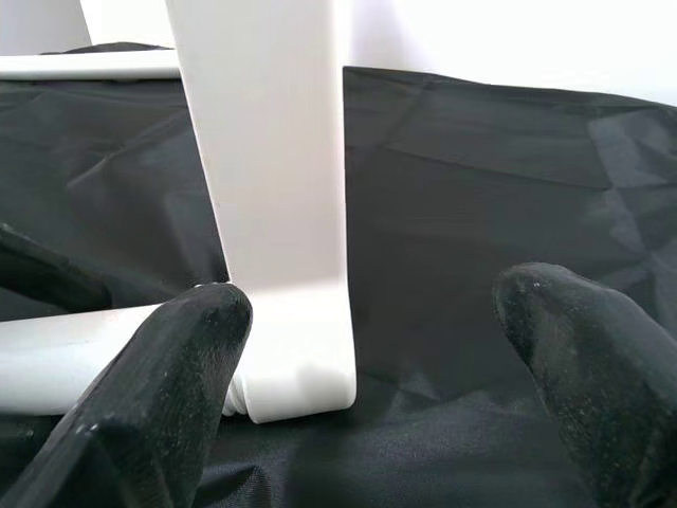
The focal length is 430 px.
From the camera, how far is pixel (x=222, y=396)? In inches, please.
approximately 3.4 in

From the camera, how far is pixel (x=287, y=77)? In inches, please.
approximately 4.3 in

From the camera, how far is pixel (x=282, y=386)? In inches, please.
approximately 5.2 in

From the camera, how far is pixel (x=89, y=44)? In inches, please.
approximately 32.1 in

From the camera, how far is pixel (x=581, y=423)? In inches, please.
approximately 2.9 in

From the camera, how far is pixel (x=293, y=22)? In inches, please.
approximately 4.1 in

